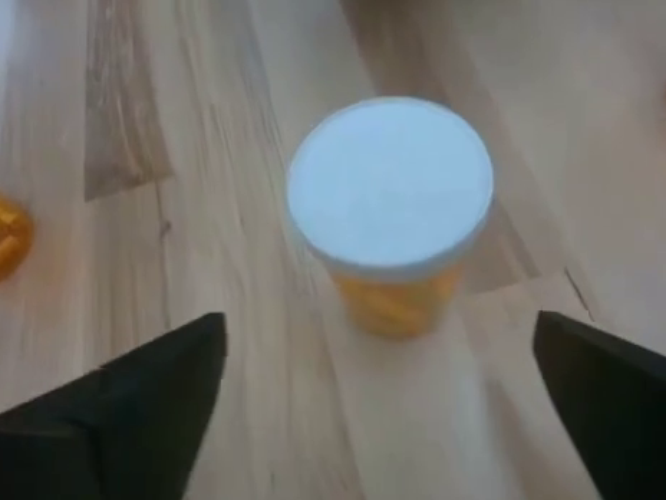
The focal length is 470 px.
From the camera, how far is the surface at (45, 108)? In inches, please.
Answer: 8.9 inches
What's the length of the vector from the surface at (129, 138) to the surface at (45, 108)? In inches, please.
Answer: 2.2 inches
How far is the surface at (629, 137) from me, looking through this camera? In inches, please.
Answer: 6.7 inches
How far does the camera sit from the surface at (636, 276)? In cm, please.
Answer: 14.9 centimetres
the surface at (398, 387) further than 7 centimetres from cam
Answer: Yes
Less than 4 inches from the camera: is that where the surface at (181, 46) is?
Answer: No
